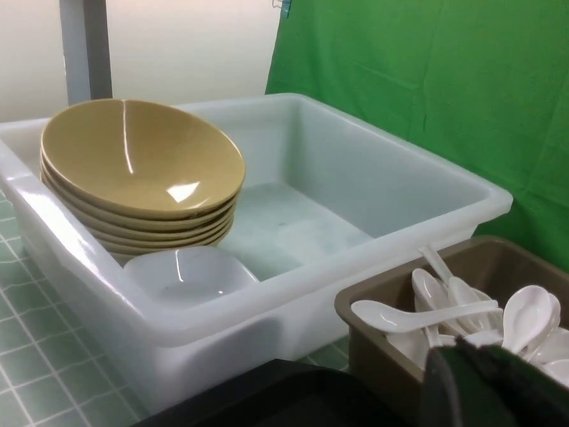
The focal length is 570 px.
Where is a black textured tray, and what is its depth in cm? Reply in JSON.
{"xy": [291, 410], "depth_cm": 55.9}
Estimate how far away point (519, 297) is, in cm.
60.4
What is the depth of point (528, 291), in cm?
60.1
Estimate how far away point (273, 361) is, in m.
0.573
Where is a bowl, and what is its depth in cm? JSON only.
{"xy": [147, 162], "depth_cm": 71.1}
